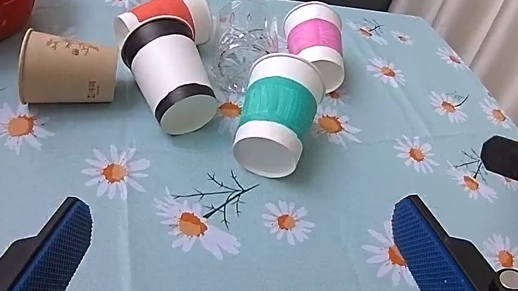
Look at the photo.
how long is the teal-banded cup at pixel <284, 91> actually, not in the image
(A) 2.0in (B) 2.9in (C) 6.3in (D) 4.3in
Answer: D
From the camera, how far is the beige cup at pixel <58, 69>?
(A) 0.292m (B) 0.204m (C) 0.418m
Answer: A
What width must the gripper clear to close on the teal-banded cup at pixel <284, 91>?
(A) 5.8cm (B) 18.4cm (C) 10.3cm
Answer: A
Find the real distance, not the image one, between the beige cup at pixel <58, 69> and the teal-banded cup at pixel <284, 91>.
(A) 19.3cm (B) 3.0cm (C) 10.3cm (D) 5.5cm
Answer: A
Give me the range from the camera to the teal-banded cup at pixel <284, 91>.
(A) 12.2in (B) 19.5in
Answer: A
